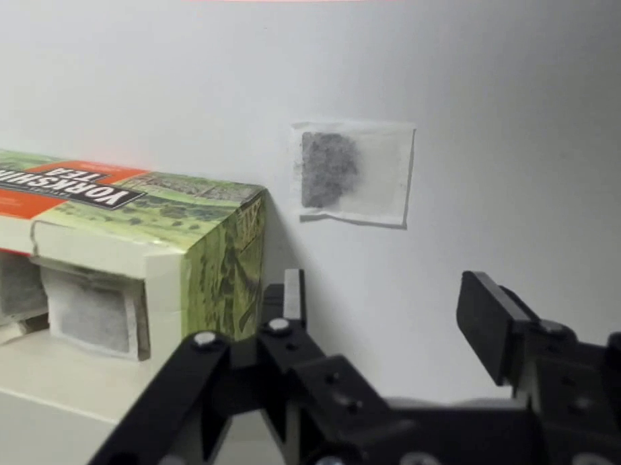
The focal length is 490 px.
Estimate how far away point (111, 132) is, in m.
0.357
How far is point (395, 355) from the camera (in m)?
0.371
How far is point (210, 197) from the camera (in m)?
0.312
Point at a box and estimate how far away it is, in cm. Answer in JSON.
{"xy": [160, 230], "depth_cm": 25.4}
